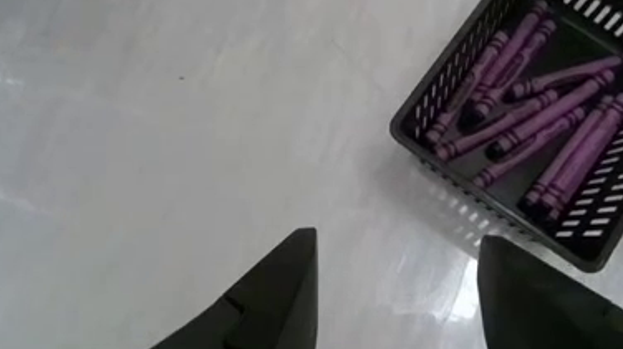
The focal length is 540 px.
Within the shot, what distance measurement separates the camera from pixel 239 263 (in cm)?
28.7

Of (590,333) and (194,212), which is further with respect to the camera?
(194,212)

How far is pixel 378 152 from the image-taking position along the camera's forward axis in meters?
0.299

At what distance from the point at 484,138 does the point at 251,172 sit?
0.424 ft

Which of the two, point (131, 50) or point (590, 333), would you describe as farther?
point (131, 50)

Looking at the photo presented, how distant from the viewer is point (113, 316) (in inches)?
11.13

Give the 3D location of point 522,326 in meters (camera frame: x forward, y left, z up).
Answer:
(0.080, -0.032, -0.023)

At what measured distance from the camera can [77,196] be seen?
11.74 inches

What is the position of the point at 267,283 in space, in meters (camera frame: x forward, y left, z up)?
(0.082, 0.006, -0.016)

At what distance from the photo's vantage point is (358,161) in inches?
11.75

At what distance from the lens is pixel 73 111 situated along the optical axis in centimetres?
31.0

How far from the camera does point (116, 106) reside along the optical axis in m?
0.310

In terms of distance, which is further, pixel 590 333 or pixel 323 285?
pixel 323 285

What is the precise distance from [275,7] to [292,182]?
10.8 cm

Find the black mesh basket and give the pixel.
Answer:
(569, 85)

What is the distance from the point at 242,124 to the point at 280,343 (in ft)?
0.793

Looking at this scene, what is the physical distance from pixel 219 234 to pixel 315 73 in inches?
4.16

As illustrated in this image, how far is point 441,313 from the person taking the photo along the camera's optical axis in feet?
0.911
